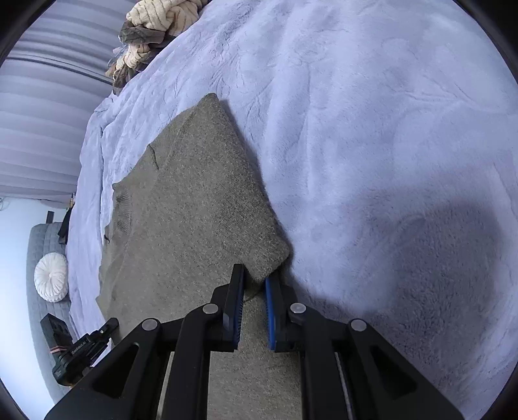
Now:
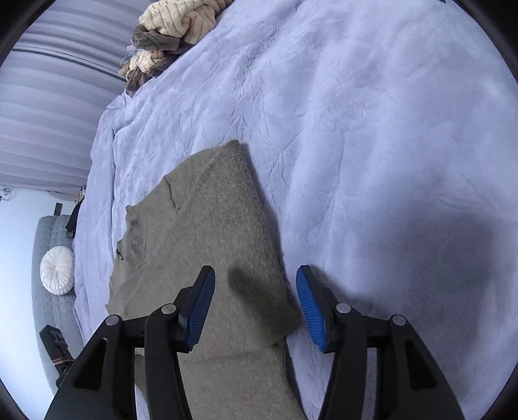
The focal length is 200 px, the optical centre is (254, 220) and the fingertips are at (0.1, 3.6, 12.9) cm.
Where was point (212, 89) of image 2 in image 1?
[194, 63]
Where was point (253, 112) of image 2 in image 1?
[231, 73]
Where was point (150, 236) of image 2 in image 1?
[135, 208]
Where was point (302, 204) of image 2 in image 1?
[278, 129]
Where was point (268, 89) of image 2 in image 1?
[244, 52]
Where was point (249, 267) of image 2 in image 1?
[231, 197]
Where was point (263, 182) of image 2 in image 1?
[241, 125]
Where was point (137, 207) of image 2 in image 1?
[123, 182]
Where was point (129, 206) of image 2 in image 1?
[116, 184]
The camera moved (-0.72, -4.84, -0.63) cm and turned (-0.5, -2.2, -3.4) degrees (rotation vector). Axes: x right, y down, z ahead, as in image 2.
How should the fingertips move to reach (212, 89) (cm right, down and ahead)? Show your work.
Same point in image 1: (194, 63)
Lens distortion: too large to triangulate
Depth by eye ≈ 17.9 cm
Right of the camera ≈ -4.5 cm
Down from the camera ≈ -14.2 cm
From the fingertips = (right, down, depth) - fingertips = (-4.5, -14.2, 17.9) - (0.1, 3.6, 12.9) = (-4.6, -17.8, 5.0) cm
Would the fingertips close on that exact spot? no
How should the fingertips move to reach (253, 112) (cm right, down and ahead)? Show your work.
Same point in image 1: (231, 73)
Lens distortion: too large to triangulate
Depth by eye ≈ 15.2 cm
Right of the camera ≈ -0.1 cm
Down from the camera ≈ -9.2 cm
From the fingertips = (right, down, depth) - fingertips = (-0.1, -9.2, 15.2) - (0.1, 3.6, 12.9) = (-0.2, -12.8, 2.3) cm
Would the fingertips close on that exact spot? no
